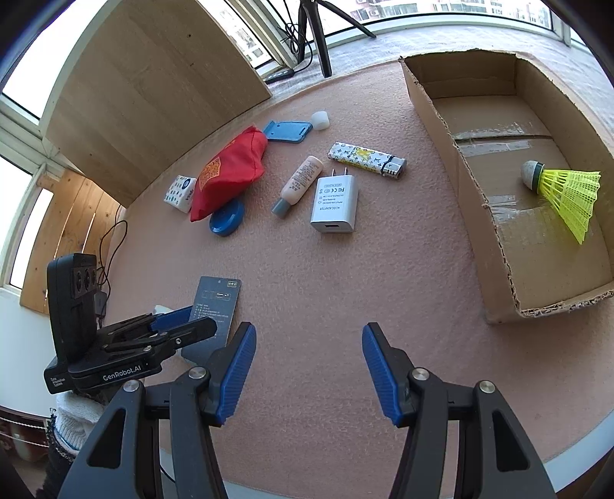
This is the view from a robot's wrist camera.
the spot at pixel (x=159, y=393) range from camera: 65 mm
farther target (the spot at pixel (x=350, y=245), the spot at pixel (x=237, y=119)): the spot at pixel (x=237, y=119)
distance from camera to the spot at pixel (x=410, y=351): 152 mm
